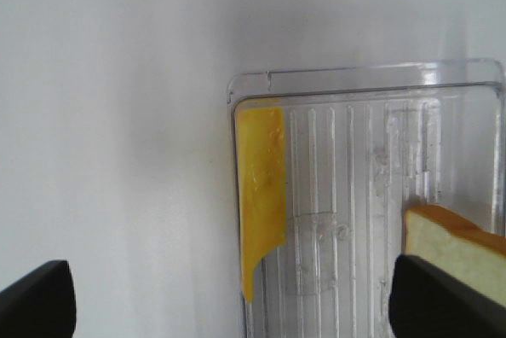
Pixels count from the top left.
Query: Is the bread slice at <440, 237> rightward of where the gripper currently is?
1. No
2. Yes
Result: 2
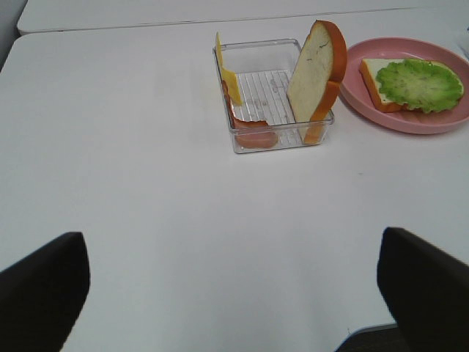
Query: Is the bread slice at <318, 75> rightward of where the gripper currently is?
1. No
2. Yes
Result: 2
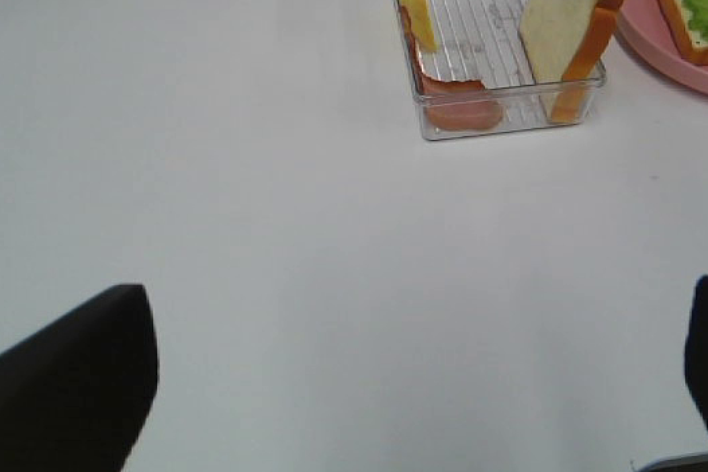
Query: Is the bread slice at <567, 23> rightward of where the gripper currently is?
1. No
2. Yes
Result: 2
